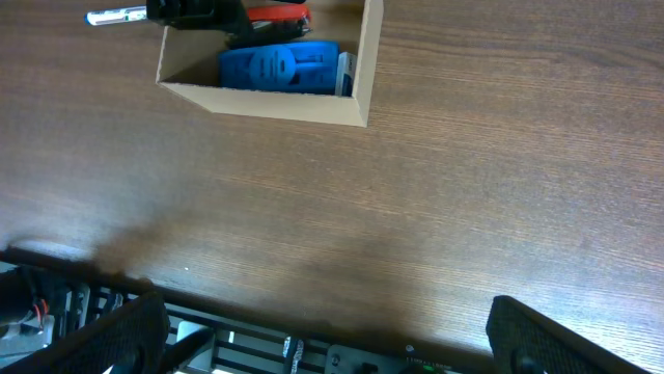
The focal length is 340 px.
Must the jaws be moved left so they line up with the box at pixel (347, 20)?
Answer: no
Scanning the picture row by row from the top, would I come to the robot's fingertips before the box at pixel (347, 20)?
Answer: no
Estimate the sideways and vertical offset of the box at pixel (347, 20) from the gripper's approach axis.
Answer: right by 1.8 cm; up by 8.4 cm
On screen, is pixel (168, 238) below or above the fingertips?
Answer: above
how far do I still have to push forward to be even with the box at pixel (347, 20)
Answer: about 35.8 cm
